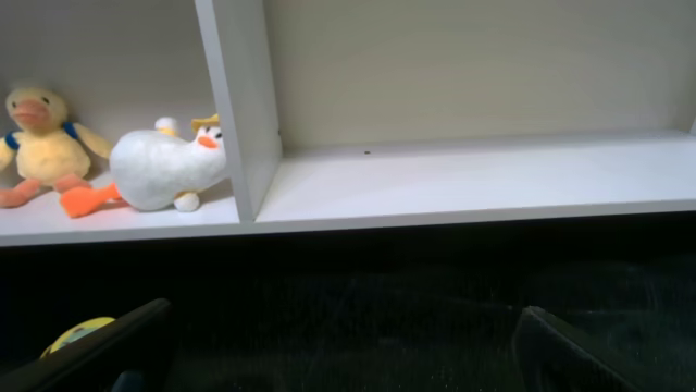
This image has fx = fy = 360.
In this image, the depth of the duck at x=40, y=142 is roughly 379 millimeters.
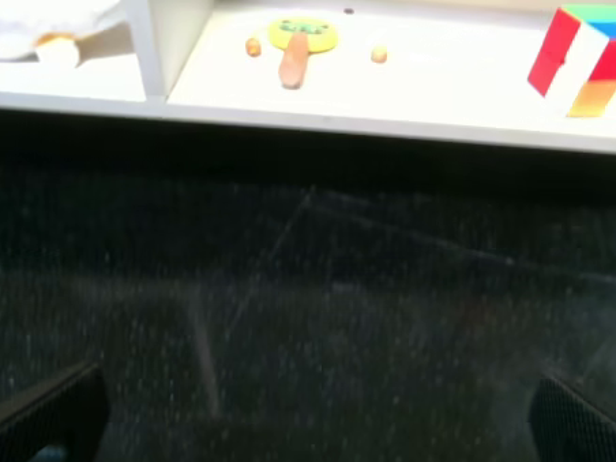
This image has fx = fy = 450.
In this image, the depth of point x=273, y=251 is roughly 299 millimeters.
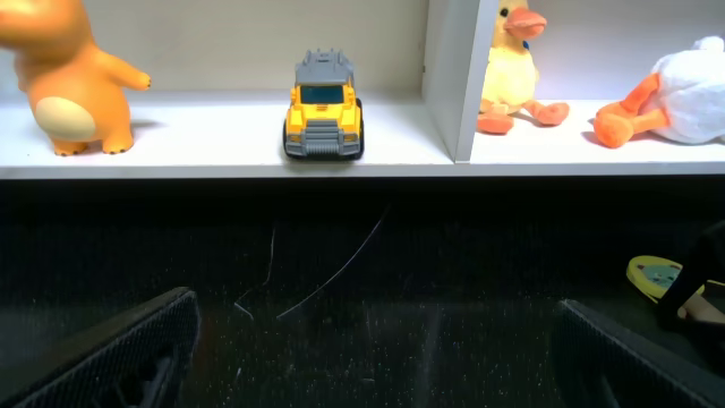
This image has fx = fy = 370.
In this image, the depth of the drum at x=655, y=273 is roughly 300 millimeters.
